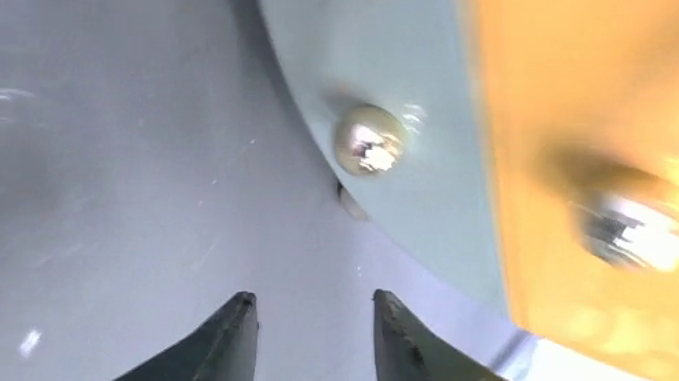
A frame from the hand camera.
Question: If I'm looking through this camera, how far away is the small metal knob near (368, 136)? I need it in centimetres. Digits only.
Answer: 15.8

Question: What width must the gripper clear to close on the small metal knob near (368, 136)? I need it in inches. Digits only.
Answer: 0.8

